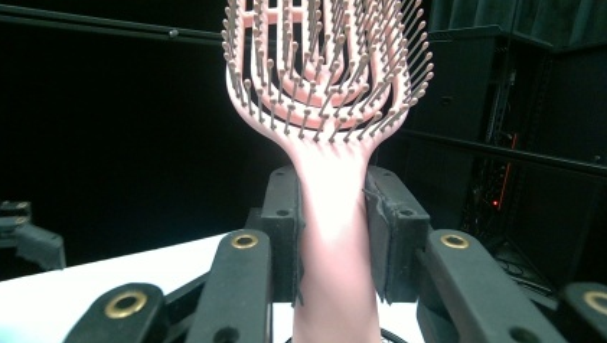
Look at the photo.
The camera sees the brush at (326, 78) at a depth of 90 mm.
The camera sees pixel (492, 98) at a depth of 1556 mm.
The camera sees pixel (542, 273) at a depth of 1402 mm.
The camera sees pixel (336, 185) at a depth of 92 mm.
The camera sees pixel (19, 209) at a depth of 244 mm.
